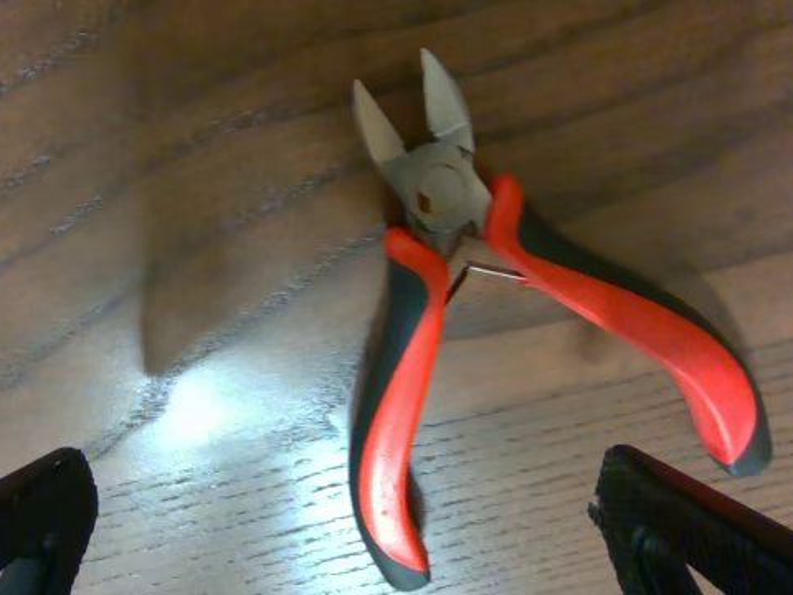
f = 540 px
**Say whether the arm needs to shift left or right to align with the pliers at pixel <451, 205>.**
Right

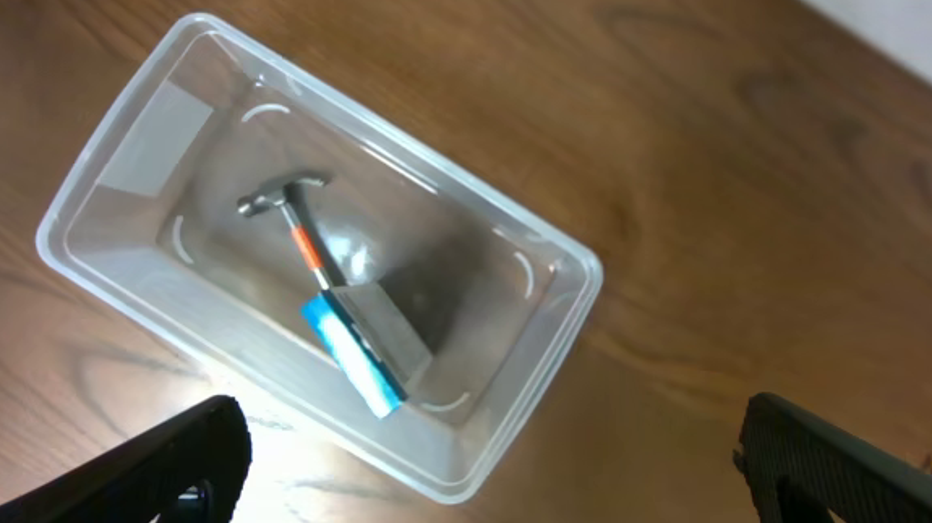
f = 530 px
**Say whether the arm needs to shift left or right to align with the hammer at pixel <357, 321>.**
Left

